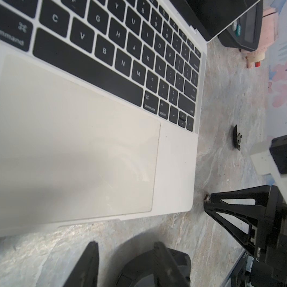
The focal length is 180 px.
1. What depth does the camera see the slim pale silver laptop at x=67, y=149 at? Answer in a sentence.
The range from the camera to the slim pale silver laptop at x=67, y=149 is 4.6 in.
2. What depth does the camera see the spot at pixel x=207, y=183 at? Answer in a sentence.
The range from the camera to the spot at pixel x=207, y=183 is 11.8 in.
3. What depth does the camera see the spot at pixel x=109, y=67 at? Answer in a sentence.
The range from the camera to the spot at pixel x=109, y=67 is 5.5 in.
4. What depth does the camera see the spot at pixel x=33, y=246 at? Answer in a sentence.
The range from the camera to the spot at pixel x=33, y=246 is 4.1 in.
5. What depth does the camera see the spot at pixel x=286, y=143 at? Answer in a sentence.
The range from the camera to the spot at pixel x=286, y=143 is 7.8 in.
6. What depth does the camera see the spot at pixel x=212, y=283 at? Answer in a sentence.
The range from the camera to the spot at pixel x=212, y=283 is 12.6 in.
